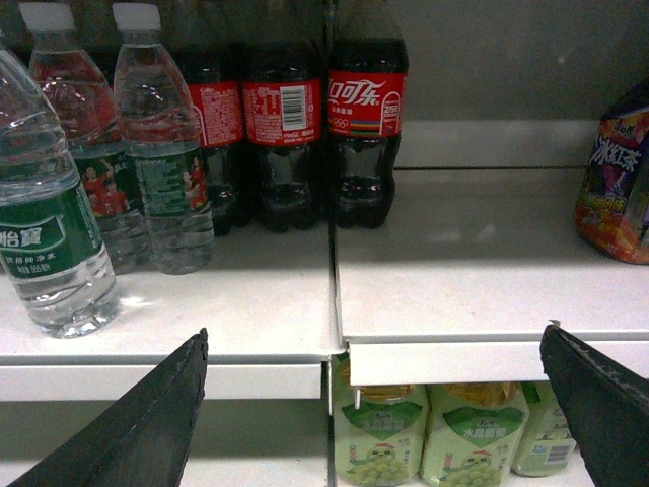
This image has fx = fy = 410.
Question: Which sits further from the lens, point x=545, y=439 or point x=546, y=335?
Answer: point x=545, y=439

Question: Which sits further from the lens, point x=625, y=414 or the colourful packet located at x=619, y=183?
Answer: the colourful packet located at x=619, y=183

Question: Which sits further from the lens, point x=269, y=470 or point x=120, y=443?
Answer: point x=269, y=470

